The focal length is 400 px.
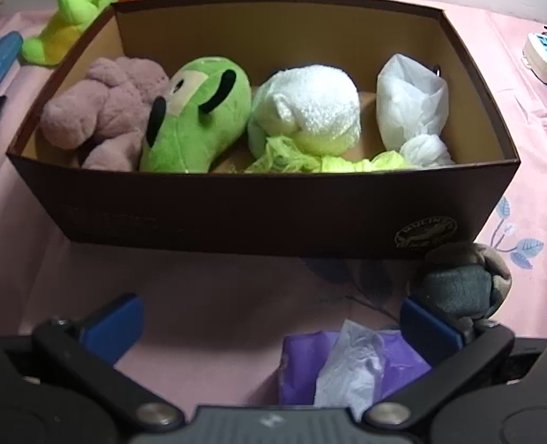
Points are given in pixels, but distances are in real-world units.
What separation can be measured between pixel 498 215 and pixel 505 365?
0.275 meters

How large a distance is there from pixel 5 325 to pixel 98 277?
0.126 meters

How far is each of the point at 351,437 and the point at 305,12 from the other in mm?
360

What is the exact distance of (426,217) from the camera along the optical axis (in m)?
0.235

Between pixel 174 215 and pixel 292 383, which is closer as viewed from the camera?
pixel 292 383

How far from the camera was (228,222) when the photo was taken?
244 mm

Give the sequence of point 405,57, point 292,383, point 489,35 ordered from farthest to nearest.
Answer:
point 489,35 > point 405,57 > point 292,383

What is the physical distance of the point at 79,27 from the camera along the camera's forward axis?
1.416 ft

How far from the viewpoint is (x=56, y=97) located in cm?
26.7

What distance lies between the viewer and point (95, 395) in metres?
0.067

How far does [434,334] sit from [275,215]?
0.141 m

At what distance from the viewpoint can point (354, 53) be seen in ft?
1.198

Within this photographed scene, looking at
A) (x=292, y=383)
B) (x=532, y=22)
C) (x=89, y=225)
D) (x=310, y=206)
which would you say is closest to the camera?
(x=292, y=383)

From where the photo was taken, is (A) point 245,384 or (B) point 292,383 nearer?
(B) point 292,383

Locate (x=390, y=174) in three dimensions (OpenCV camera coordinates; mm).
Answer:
(60, -24, 197)

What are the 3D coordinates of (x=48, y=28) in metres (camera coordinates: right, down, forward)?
(-0.318, -0.268, 0.443)

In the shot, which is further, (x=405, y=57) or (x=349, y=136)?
(x=405, y=57)

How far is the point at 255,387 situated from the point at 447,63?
308 millimetres

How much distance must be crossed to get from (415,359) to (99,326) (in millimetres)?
153

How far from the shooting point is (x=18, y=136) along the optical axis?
0.222m

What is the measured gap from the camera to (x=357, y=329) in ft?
0.579

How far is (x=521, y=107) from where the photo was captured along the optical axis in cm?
39.6

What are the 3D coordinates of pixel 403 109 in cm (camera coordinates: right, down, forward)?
(11.0, -9.4, 31.2)
